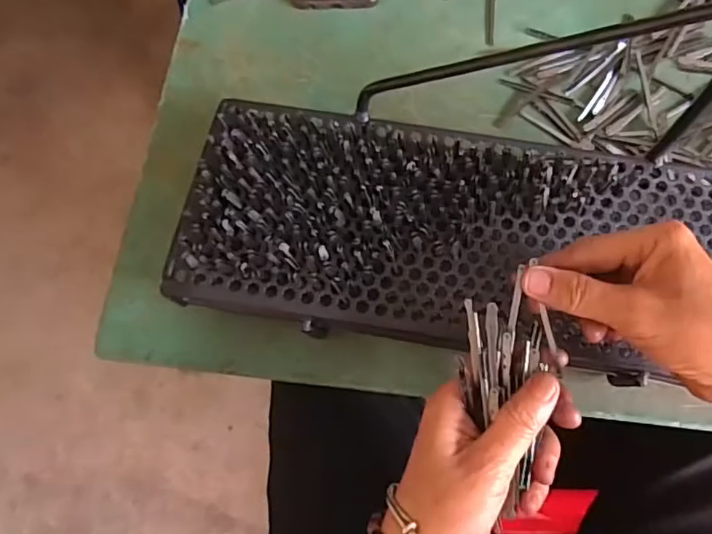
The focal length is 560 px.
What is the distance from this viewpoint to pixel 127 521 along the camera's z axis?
1.05 metres

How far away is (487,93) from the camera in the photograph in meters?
0.45

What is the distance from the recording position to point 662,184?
1.138 feet

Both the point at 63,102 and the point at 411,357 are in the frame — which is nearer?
the point at 411,357

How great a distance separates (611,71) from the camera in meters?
0.44

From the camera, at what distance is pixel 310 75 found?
0.48 metres

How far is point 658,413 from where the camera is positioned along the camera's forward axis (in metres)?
0.37

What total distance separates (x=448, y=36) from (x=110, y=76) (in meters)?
1.00

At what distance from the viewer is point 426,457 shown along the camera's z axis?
11.36 inches

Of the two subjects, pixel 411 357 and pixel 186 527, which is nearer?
pixel 411 357

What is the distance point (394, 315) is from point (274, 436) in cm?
23.2

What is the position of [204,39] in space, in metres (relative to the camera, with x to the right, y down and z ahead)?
(-0.126, -0.197, 0.500)

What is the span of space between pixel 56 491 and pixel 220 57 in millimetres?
867

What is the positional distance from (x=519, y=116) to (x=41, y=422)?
103.4cm

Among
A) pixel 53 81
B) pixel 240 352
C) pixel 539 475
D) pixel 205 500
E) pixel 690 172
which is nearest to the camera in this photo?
pixel 539 475

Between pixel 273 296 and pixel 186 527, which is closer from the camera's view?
pixel 273 296

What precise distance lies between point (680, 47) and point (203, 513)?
99.6 centimetres

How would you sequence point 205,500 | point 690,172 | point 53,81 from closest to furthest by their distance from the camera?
point 690,172
point 205,500
point 53,81

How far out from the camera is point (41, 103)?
4.172ft

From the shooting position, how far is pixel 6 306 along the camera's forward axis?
1158 millimetres

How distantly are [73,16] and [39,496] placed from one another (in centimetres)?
96.3

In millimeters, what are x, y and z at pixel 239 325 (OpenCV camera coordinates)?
(-82, 42, 435)

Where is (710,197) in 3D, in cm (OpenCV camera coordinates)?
(23.7, -4.6, 33.9)
